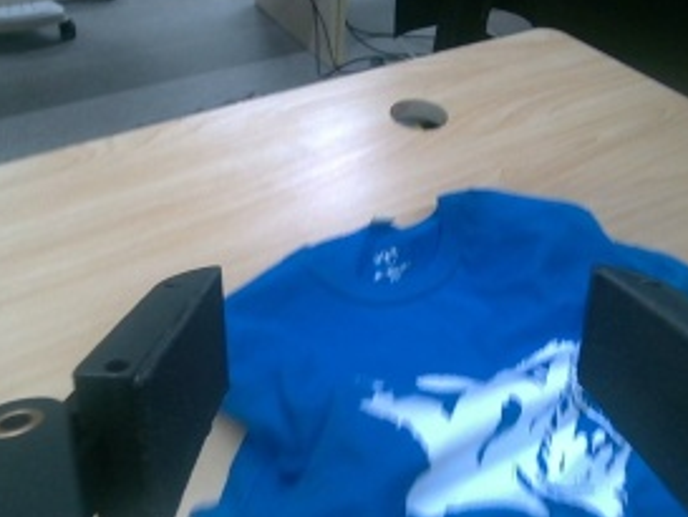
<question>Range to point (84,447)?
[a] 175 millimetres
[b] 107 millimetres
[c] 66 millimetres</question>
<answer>[c] 66 millimetres</answer>
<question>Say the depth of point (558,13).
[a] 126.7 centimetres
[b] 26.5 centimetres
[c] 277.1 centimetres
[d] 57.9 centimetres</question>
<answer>[a] 126.7 centimetres</answer>
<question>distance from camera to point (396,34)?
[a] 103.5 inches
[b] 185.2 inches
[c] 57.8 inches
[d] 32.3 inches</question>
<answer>[c] 57.8 inches</answer>
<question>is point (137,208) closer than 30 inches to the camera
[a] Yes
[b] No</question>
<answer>[a] Yes</answer>
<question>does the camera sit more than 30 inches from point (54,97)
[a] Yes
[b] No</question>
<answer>[a] Yes</answer>
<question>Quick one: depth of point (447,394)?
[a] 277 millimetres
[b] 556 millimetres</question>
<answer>[a] 277 millimetres</answer>
